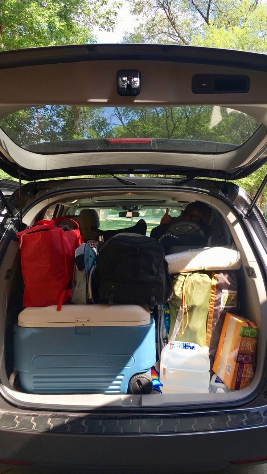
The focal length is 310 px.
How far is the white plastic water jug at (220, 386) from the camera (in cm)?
177.5
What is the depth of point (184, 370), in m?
1.817
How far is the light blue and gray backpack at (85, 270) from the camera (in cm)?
174.3
